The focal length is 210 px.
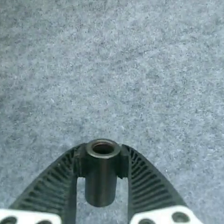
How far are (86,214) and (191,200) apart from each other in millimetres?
74

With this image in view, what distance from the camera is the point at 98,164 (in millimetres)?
109

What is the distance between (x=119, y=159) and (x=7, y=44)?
0.16 m

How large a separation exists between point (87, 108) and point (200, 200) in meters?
0.11

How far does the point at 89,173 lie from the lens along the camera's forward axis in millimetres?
114

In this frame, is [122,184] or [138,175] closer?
[138,175]

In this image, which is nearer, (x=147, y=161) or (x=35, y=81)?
(x=147, y=161)

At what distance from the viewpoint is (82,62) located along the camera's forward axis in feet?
0.60

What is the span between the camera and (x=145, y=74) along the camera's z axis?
0.565 ft

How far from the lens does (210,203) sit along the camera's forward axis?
14.5cm

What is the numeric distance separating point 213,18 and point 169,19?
36mm

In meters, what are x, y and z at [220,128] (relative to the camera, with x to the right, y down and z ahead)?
(0.080, 0.012, 0.154)

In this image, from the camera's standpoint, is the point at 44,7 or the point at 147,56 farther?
the point at 44,7

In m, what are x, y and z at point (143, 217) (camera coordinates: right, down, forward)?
(0.011, 0.037, 0.076)

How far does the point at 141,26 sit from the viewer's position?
18.2 cm

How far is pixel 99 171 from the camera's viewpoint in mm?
111

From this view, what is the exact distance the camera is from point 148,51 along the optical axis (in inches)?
6.93

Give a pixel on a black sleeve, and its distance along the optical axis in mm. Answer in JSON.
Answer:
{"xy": [100, 177], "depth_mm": 112}
